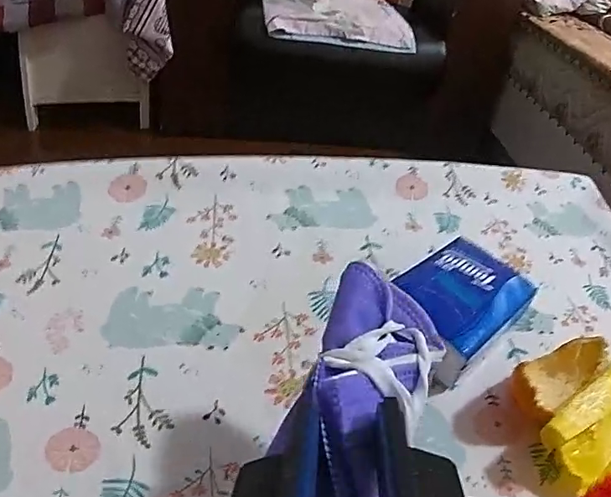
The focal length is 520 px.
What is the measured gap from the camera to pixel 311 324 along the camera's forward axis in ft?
0.801

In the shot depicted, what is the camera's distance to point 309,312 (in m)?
0.251

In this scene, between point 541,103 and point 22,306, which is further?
point 541,103

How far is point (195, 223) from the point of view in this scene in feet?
0.952

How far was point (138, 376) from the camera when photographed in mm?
210

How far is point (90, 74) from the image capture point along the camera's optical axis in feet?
4.117

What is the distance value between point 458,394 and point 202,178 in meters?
0.196

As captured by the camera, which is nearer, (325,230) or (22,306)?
(22,306)

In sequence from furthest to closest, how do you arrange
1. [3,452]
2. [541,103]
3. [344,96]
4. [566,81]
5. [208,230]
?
1. [344,96]
2. [541,103]
3. [566,81]
4. [208,230]
5. [3,452]

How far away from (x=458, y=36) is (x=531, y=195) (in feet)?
3.264

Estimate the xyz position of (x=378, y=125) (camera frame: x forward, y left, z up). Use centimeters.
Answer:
(133.1, -18.9, 32.7)

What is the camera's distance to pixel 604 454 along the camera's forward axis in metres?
0.182

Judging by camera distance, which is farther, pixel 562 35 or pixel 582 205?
pixel 562 35

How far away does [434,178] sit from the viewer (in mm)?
347

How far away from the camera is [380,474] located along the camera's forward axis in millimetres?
96

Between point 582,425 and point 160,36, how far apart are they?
1.194 m

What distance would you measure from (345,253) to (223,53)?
1036mm

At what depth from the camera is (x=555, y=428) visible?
0.177 metres

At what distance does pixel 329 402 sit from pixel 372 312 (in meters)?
0.040

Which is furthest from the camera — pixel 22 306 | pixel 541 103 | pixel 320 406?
pixel 541 103

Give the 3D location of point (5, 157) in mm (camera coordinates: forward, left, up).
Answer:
(1209, 810, 256)

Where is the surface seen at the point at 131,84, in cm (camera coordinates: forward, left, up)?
(128.4, 47.0, 44.3)

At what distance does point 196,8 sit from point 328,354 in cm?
116.7
